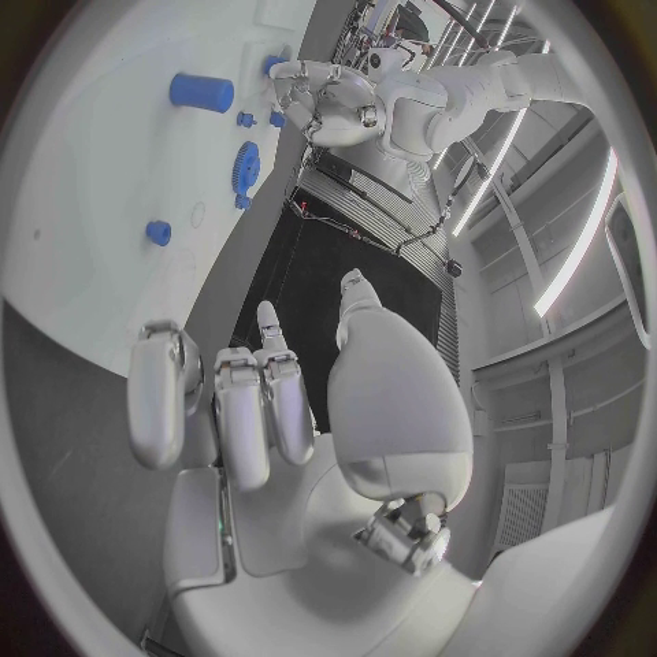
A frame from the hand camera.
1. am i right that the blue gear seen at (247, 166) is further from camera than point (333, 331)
No
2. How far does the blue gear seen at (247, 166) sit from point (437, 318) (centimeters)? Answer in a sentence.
As the crow flies, point (437, 318) to the blue gear seen at (247, 166) is 153 centimeters.
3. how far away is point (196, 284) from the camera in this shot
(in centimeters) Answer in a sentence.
Point (196, 284) has a depth from the camera of 20 centimeters.
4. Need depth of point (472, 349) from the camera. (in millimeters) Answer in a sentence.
Measured from the camera, point (472, 349) is 1707 millimeters away.
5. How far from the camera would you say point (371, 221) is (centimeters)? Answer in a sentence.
Measured from the camera, point (371, 221) is 128 centimeters away.
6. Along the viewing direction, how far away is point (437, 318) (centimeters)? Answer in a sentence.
Measured from the camera, point (437, 318) is 132 centimeters away.
